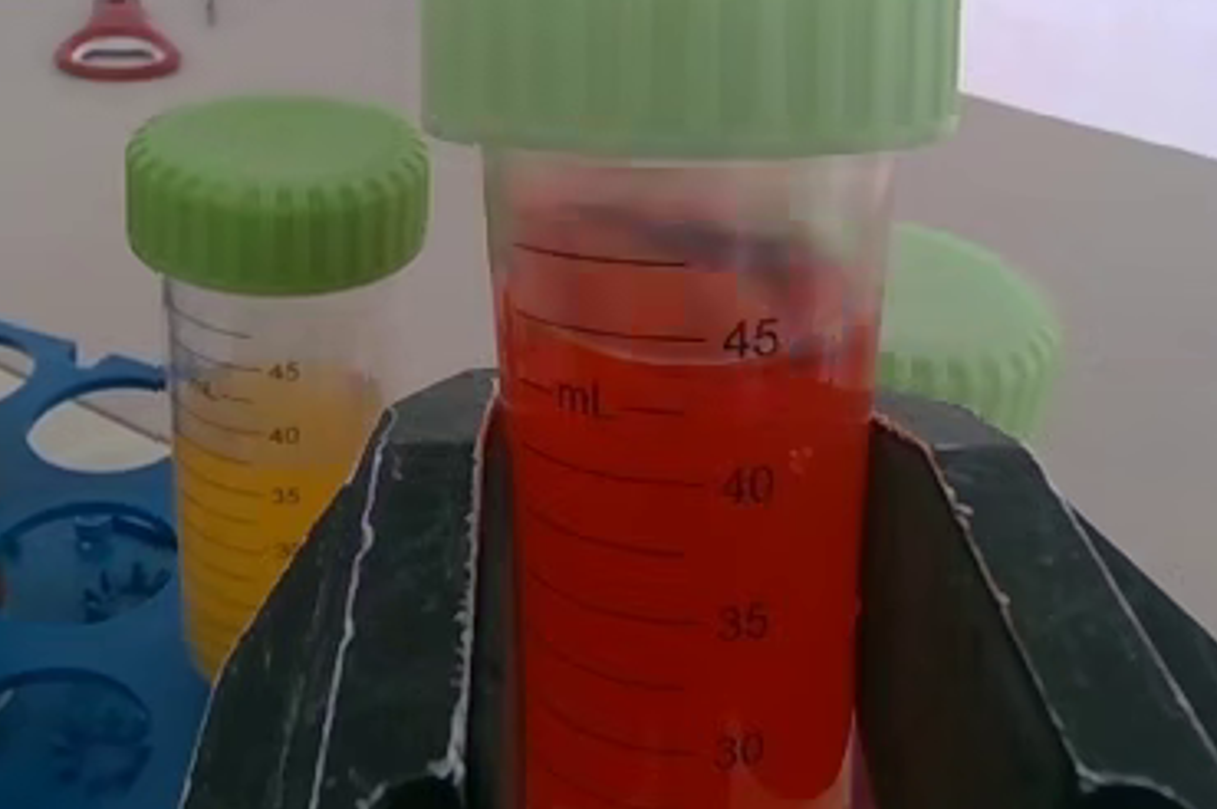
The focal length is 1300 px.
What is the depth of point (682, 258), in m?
0.074
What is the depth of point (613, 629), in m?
0.082
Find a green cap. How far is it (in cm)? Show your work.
Pixel: (567, 44)
Endpoints: (425, 47), (955, 47)
Span in the image = 955 − 425 = 530 px
Real span ≈ 3.1 cm
Depth = focal length × real span / span in the image = 1300 × 3.1 / 530 = 7.6 cm
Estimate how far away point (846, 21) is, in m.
0.070
